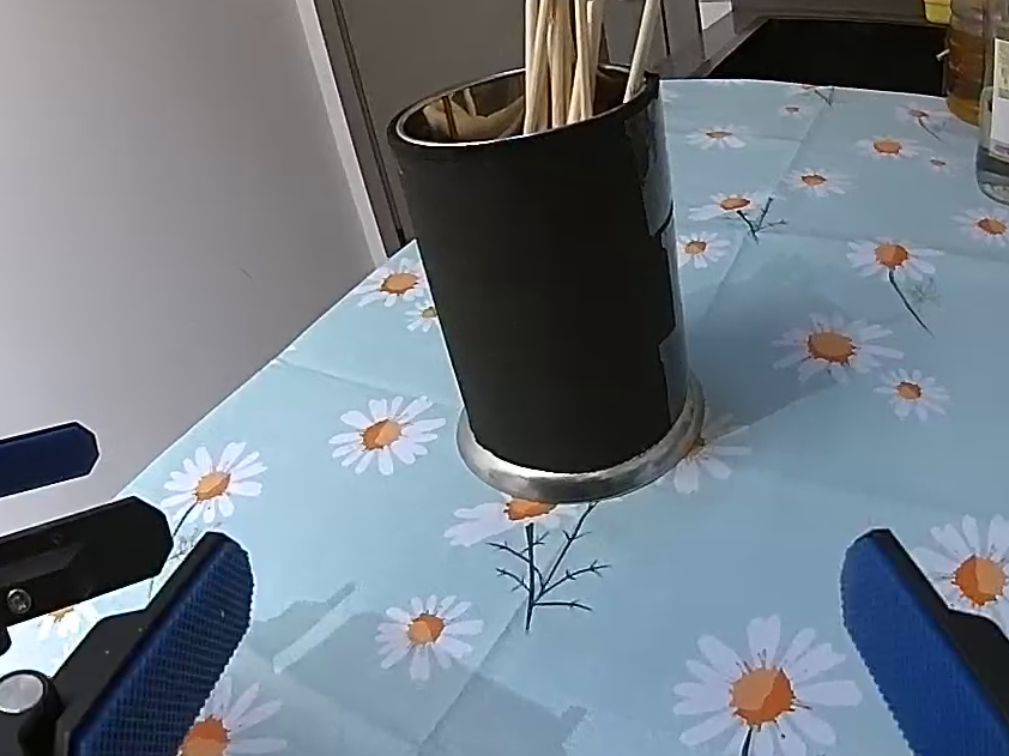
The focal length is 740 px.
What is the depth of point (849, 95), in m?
0.69
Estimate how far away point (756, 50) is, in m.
0.96
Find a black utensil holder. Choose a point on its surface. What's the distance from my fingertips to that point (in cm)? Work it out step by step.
Where the fingertips would meet: at (547, 539), depth: about 12.9 cm
Black utensil holder: at (547, 239), depth: about 25.2 cm
Ahead = object depth - fingertip depth = 25.2 - 12.9 = 12.3 cm
Right of the fingertips: about 0.1 cm
Down from the fingertips: about -7.0 cm
Total distance = sqrt(ahead^2 + right^2 + down^2) = sqrt(12.3^2 + 0.1^2 + (-7.0)^2) = 14.2 cm
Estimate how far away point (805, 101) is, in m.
0.69
